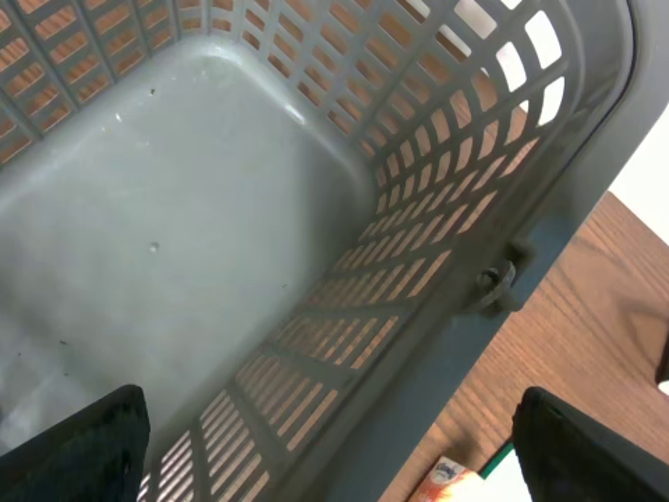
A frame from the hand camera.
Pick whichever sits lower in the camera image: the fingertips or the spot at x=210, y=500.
the spot at x=210, y=500

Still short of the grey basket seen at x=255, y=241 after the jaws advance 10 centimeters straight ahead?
yes

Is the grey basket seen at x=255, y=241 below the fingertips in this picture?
no

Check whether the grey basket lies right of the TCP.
no

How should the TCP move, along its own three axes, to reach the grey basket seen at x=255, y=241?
left: 6.1 centimeters, then down: 8.8 centimeters, then forward: 27.5 centimeters

